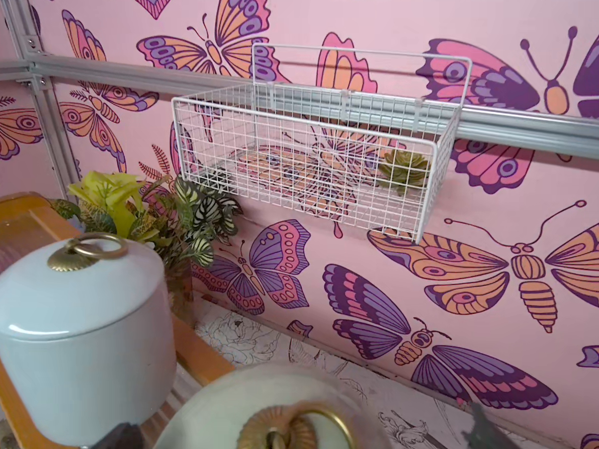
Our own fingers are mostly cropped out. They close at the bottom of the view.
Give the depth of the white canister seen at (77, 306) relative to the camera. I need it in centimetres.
Approx. 14.4 centimeters.

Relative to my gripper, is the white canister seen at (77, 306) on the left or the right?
Left.

